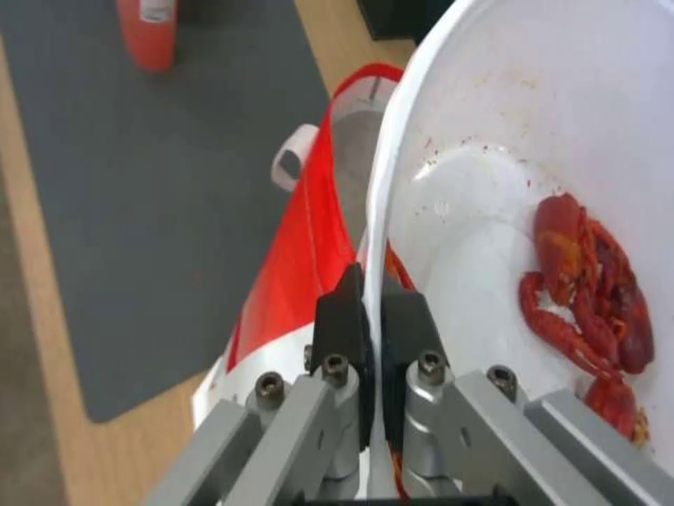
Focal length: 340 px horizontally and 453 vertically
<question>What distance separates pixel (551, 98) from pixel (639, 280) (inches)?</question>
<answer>about 3.8 inches</answer>
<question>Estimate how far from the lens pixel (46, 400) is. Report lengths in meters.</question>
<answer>about 0.324 meters</answer>
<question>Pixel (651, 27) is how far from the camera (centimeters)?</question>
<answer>about 15.5 centimeters</answer>
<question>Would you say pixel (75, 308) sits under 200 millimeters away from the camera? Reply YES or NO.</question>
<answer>NO</answer>
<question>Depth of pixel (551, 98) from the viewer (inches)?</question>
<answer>about 7.1 inches</answer>
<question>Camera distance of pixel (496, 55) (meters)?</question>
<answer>about 0.163 meters</answer>
